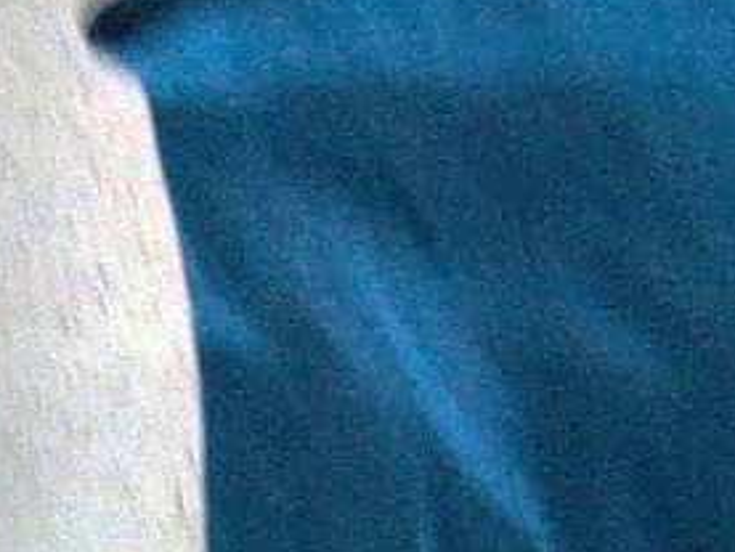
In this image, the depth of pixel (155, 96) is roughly 12.1 inches.
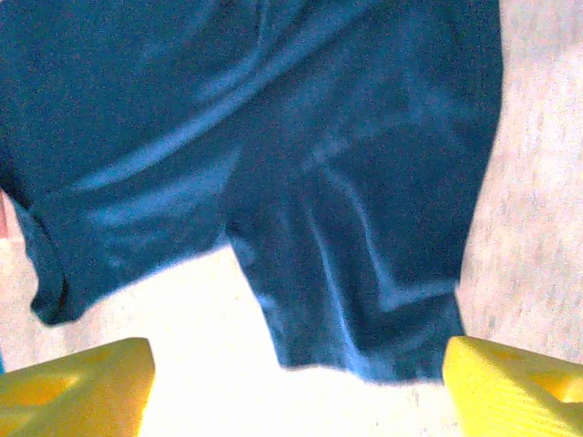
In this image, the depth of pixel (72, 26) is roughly 15.1 inches.
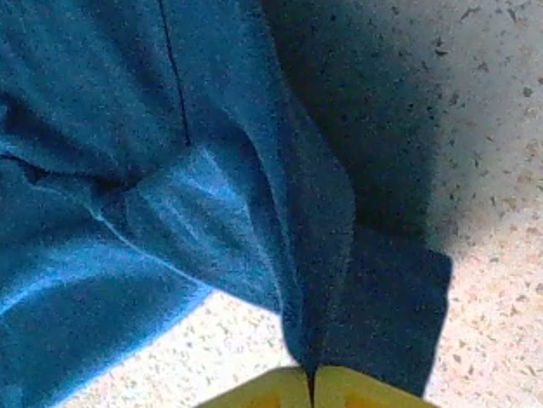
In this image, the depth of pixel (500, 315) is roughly 7.6 inches.
